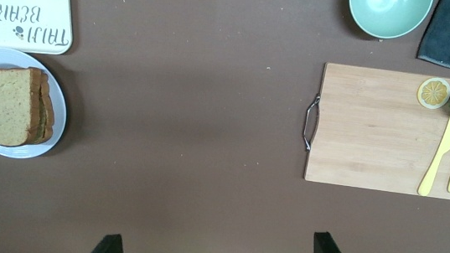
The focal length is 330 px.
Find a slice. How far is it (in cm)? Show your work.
Pixel: (10, 106)
Edges: (11, 69), (11, 146)
Apparent size = 146 - 69 = 77 px
Physical size ≈ 14.0 cm
Depth = focal length * physical size / apparent size = 330 * 14.0 / 77 = 60.0 cm
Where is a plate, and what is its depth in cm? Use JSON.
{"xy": [1, 58], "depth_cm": 61.2}
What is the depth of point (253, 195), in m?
0.685
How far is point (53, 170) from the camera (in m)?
0.699
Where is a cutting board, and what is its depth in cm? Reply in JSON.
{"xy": [375, 141], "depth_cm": 62.7}
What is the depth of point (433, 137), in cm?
61.7
